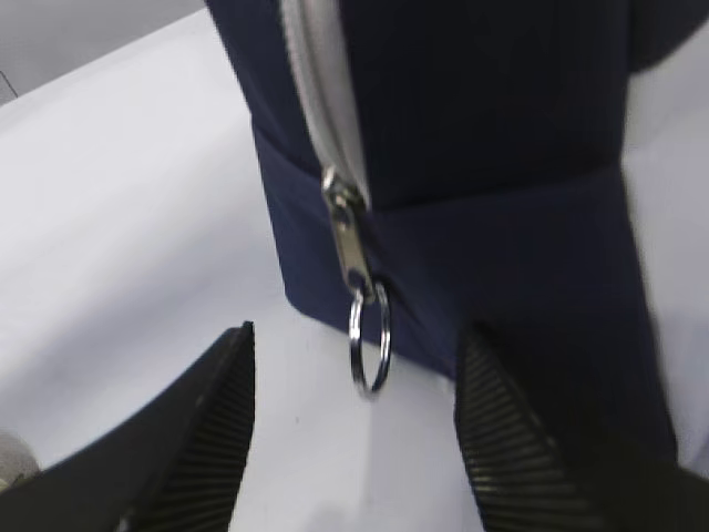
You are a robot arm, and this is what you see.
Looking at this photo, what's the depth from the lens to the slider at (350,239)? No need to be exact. about 13 centimetres
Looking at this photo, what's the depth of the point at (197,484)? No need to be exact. about 8 centimetres
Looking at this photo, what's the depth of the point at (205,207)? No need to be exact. about 32 centimetres
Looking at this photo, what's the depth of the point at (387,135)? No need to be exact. about 10 centimetres
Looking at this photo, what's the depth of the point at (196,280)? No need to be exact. about 27 centimetres
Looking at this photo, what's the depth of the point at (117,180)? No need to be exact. about 39 centimetres
